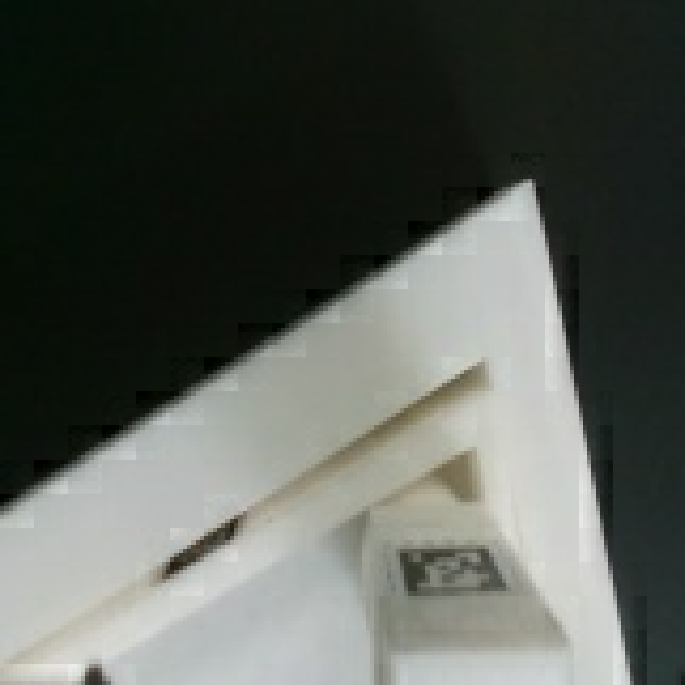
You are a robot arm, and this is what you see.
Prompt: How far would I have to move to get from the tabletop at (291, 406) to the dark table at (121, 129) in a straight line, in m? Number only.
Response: 0.070

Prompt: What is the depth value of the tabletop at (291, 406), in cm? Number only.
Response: 17.0

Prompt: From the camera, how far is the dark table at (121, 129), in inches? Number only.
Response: 7.6

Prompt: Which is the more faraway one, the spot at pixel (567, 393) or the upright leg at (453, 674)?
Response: spot at pixel (567, 393)

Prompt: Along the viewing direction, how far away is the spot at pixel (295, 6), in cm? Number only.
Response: 19.3

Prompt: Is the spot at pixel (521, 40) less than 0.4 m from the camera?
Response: yep

